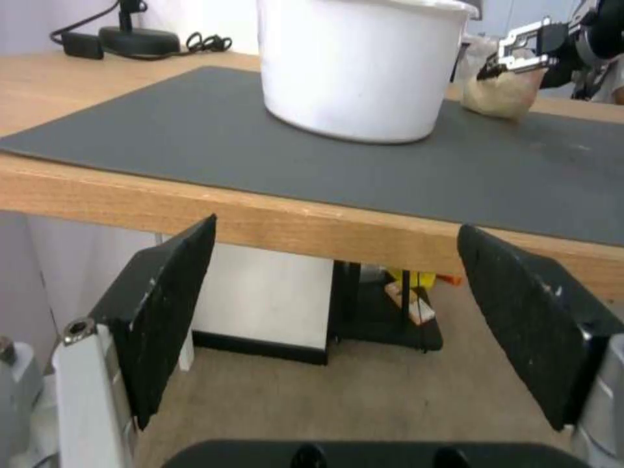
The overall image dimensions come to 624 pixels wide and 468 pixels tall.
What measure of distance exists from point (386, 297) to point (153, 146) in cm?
119.2

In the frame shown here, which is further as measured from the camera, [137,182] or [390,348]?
[390,348]

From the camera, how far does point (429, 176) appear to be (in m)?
0.256

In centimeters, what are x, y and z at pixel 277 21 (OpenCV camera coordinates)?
(-2.8, -13.9, 27.3)

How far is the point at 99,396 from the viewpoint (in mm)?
63

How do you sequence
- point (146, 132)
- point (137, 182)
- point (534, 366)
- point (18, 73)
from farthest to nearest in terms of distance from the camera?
1. point (18, 73)
2. point (146, 132)
3. point (137, 182)
4. point (534, 366)

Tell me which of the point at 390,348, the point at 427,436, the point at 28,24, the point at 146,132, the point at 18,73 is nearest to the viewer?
the point at 146,132

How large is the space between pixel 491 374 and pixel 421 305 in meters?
0.311

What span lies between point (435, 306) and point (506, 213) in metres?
1.297

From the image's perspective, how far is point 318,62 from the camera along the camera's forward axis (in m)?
0.266

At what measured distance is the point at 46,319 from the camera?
1.069 meters

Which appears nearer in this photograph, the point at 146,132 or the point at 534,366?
the point at 534,366

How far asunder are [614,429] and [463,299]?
155.0cm

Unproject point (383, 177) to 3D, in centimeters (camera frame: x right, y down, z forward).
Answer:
(5.6, -3.3, 24.4)

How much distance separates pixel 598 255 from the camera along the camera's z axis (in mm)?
191

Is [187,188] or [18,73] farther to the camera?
[18,73]

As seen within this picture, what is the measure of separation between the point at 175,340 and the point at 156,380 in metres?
0.011

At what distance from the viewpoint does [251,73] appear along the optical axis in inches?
20.87

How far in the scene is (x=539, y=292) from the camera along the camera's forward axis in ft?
0.284

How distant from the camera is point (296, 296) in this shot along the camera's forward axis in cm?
107.3

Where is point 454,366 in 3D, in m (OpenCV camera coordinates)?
(0.549, 0.376, 1.194)

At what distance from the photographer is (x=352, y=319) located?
1210 mm

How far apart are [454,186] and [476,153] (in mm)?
93
